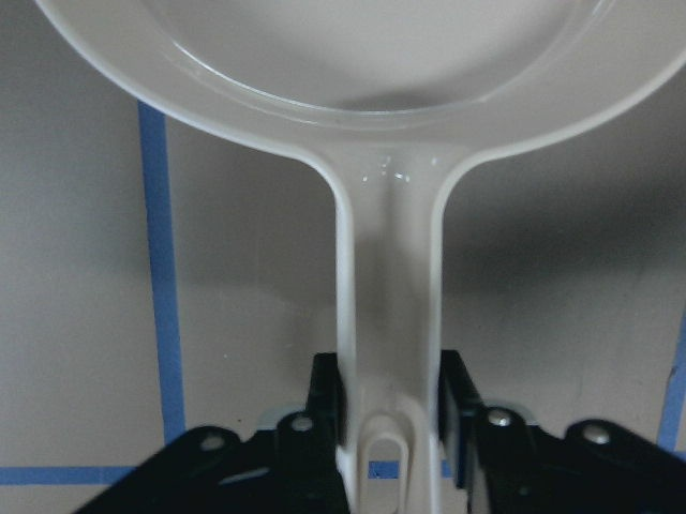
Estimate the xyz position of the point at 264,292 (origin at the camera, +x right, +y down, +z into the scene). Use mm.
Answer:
(-38, 16, 216)

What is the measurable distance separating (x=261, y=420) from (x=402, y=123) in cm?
13.8

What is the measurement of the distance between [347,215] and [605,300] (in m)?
0.145

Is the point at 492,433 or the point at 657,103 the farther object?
the point at 657,103

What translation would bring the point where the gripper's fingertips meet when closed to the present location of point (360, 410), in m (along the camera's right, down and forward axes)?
(-0.009, 0.008, -0.009)

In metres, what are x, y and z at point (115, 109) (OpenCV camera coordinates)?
(-0.092, -0.057, 0.194)

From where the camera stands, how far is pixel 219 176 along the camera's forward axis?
0.664 feet

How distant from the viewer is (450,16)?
186mm

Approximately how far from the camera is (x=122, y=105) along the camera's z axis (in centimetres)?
19.4

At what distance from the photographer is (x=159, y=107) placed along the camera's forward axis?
141 mm

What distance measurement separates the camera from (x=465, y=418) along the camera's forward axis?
4.65 inches

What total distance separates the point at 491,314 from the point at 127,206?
16.2cm

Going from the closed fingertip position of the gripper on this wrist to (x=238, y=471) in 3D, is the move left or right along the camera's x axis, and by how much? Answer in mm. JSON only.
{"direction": "left", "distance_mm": 34}

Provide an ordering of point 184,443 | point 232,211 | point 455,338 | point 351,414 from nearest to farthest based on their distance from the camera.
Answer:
point 184,443 → point 351,414 → point 232,211 → point 455,338

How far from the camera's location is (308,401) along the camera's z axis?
0.123m

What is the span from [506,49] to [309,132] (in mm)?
88

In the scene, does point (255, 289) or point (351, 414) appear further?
point (255, 289)

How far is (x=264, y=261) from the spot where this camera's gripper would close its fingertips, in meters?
0.080

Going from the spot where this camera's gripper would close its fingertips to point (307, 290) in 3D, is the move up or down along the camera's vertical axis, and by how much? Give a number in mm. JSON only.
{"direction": "up", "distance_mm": 24}

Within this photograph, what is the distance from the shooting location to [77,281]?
20.9 cm

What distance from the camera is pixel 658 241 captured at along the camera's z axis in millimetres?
222

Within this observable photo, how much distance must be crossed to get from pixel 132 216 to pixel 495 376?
6.87 inches

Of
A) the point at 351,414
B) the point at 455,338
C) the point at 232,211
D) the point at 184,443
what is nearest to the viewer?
the point at 184,443

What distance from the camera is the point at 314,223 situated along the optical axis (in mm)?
210

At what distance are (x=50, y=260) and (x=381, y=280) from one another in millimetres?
144

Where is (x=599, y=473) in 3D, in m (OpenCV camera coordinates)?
(0.049, 0.043, 0.098)
